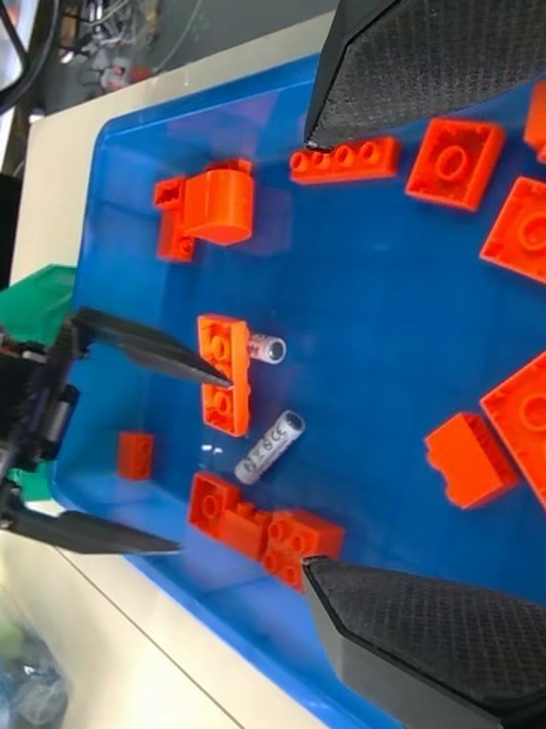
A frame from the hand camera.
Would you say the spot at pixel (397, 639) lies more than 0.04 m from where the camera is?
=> yep
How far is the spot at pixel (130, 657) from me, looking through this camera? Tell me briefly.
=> It's 0.415 m away.
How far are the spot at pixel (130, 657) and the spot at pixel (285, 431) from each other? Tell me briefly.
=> approx 0.246 m
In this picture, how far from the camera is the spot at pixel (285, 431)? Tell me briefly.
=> About 0.287 m.
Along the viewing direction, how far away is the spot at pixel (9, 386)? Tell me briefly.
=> It's roughly 0.233 m from the lens.
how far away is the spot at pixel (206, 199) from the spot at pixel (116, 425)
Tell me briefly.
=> Estimated: 0.163 m.
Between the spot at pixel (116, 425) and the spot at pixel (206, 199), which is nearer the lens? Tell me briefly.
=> The spot at pixel (206, 199).
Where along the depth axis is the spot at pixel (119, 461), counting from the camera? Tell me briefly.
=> Around 0.395 m.
